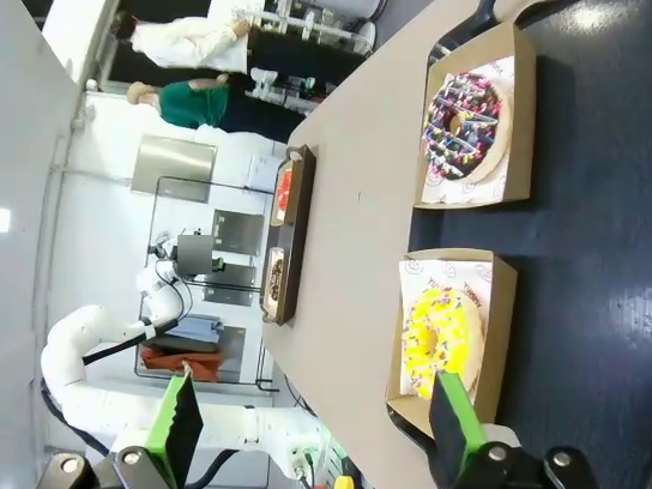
pixel (73, 276) distance to camera	389.7 cm
pixel (282, 287) depth value	88.2 cm
pixel (603, 41) z distance from camera	23.2 cm
camera range to pixel (374, 224)	57.3 cm
3D distance between pixel (374, 224) and pixel (603, 41)	38.1 cm
est. distance pixel (73, 276) to pixel (543, 328)	453.8 cm
farther of pixel (84, 101) and pixel (543, 328)	pixel (84, 101)
